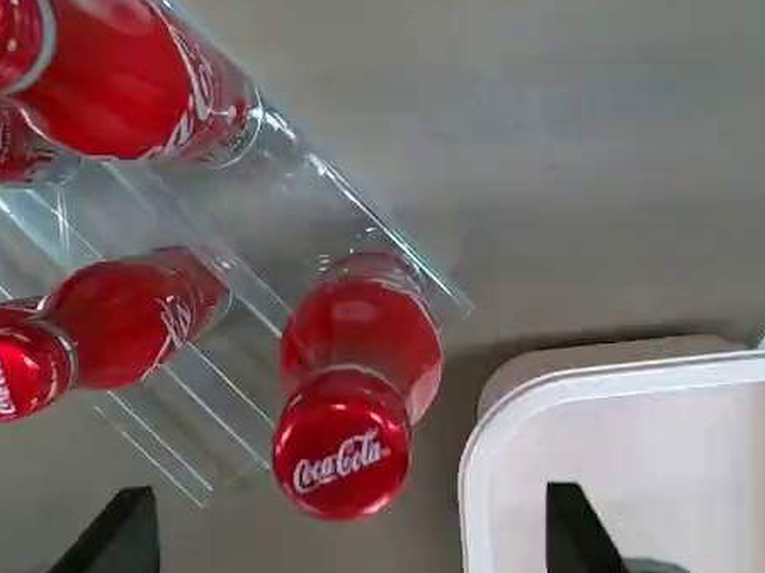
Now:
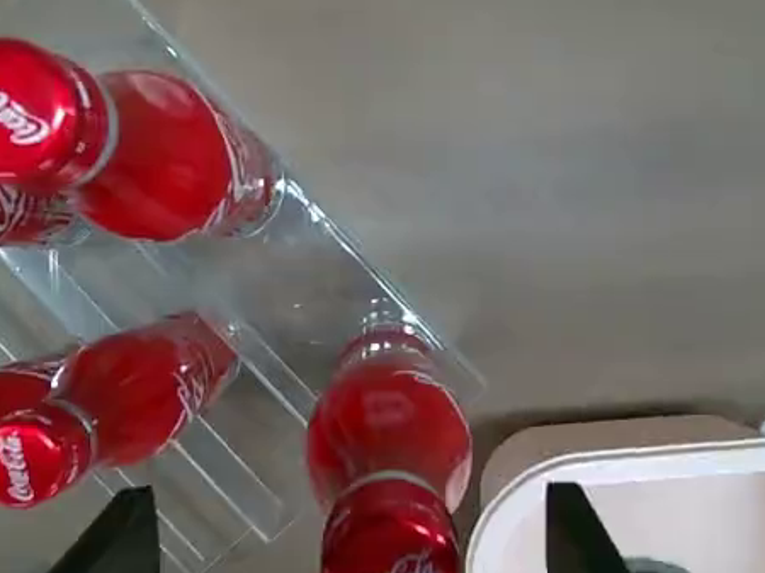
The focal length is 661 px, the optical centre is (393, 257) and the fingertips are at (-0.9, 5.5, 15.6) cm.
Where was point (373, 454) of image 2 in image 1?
[333, 353]
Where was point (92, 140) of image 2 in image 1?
[24, 39]
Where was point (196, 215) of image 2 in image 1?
[155, 131]
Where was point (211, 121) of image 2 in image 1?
[164, 33]
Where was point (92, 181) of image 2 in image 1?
[33, 88]
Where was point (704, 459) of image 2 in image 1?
[695, 372]
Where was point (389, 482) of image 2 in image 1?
[343, 373]
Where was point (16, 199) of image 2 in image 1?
out of view
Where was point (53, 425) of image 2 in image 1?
[31, 343]
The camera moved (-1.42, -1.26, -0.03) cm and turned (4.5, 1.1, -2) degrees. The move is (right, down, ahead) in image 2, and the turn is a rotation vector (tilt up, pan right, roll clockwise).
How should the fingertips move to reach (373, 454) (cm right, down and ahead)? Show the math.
Same point in image 1: (333, 353)
Lens distortion: small
Corrected for the turn = (333, 353) rotated by (-4.5, -1.1, 2) degrees = (315, 405)
Shift in x = 315 − 373 = -58 px
Pixels from centre = 315 − 393 = -78 px
Depth = (focal length × move right − pixels from centre × move ahead) / shift = (661 × (-1.42) − (-78) × (-0.03)) / (-58) = (-938.62 − 2.34) / (-58) = -940.96 / (-58) = 16.2 cm
Right of the camera = (x − centre x) × depth / focal length = (373 − 393) × 16.2 / 661 = -0.5 cm
Down from the camera = (y − centre y) × depth / focal length = (454 − 257) × 16.2 / 661 = 4.8 cm
From the fingertips = (right, down, depth) − fingertips = (-0.5, 4.8, 16.2) − (-0.9, 5.5, 15.6) = (0.4, -0.7, 0.6) cm
Is that point where the fingertips would close? maybe
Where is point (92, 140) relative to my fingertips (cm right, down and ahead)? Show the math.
Same point in image 1: (24, 39)
Lens distortion: small
Corrected for the turn = (24, 39) rotated by (-4.5, -1.1, 2) degrees = (23, 81)
Shift in x = 23 − 92 = -69 px
Pixels from centre = 23 − 393 = -370 px
Depth = (focal length × move right − pixels from centre × move ahead) / shift = (661 × (-1.42) − (-370) × (-0.03)) / (-69) = (-938.62 − 11.1) / (-69) = -949.72 / (-69) = 13.8 cm
Right of the camera = (x − centre x) × depth / focal length = (92 − 393) × 13.8 / 661 = -6.3 cm
Down from the camera = (y − centre y) × depth / focal length = (140 − 257) × 13.8 / 661 = -2.4 cm
From the fingertips = (right, down, depth) − fingertips = (-6.3, -2.4, 13.8) − (-0.9, 5.5, 15.6) = (-5.4, -7.9, -1.8) cm
Is that point where the fingertips would close? no
